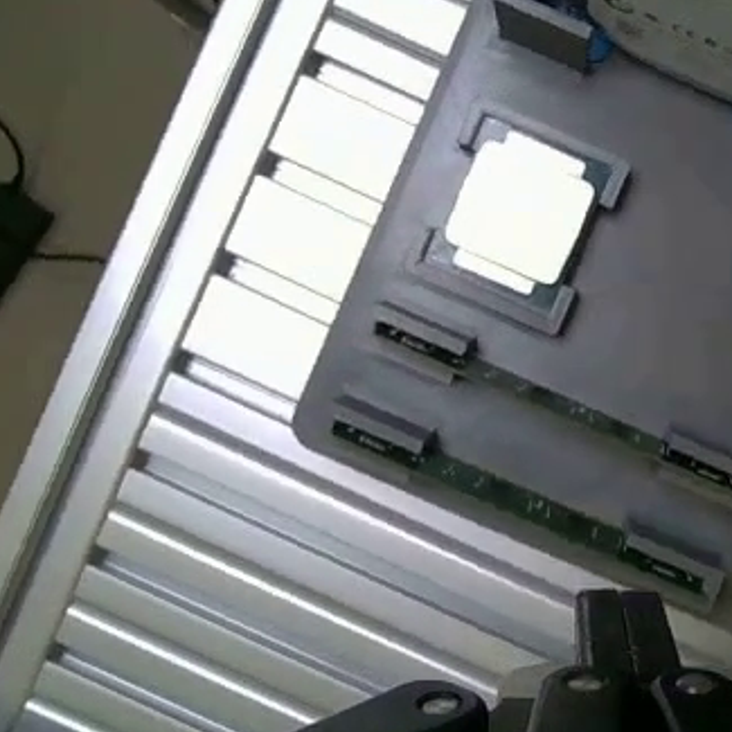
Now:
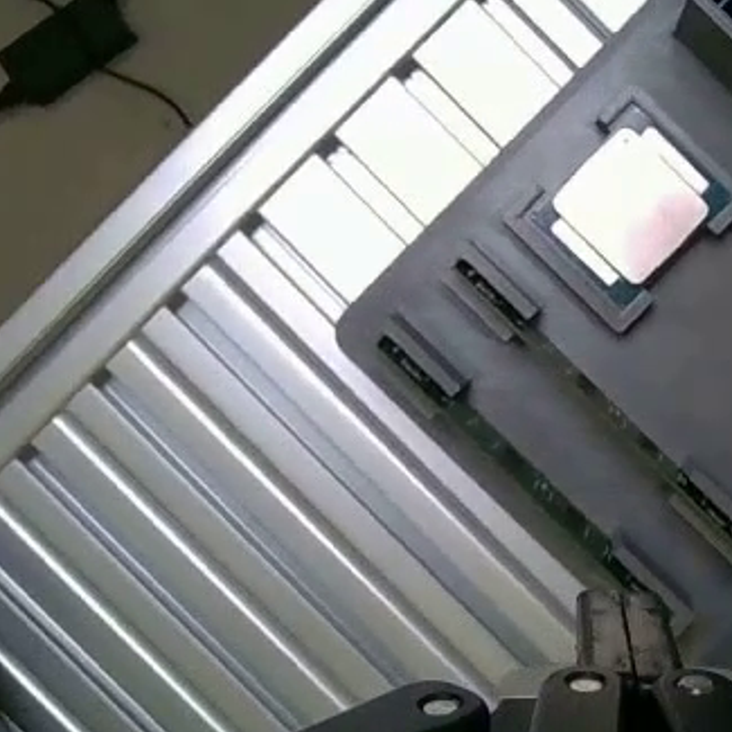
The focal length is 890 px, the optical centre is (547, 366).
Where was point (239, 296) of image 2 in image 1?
[195, 432]
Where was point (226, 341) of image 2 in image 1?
[198, 478]
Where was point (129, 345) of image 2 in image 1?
[111, 516]
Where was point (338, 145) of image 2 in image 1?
[233, 258]
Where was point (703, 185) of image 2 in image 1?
[581, 167]
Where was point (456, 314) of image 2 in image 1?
[396, 374]
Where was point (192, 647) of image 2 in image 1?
out of view
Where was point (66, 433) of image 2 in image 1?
[85, 620]
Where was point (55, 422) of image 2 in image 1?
[70, 613]
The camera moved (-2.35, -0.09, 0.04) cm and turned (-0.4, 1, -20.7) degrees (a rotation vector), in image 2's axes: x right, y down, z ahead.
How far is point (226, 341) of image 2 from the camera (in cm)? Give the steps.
Same point in image 1: (198, 478)
Lens distortion: small
Without the rotation = (198, 478) rotated by (0.4, -1, 20.7) degrees = (164, 338)
Shift in x = 164 − 226 = -62 px
Pixels from centre = 164 − 547 = -383 px
Depth = (focal length × move right − pixels from centre × move ahead) / shift = (890 × (-2.35) − (-383) × 0.04) / (-62) = (-2091.5 − (-15.32)) / (-62) = -2076.18 / (-62) = 33.5 cm
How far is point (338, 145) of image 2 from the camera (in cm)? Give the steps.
Same point in image 1: (233, 258)
Lens distortion: small
Without the rotation = (233, 258) rotated by (0.4, -1, 20.7) degrees = (275, 144)
Shift in x = 275 − 338 = -63 px
Pixels from centre = 275 − 547 = -272 px
Depth = (focal length × move right − pixels from centre × move ahead) / shift = (890 × (-2.35) − (-272) × 0.04) / (-63) = (-2091.5 − (-10.88)) / (-63) = -2080.62 / (-63) = 33.0 cm
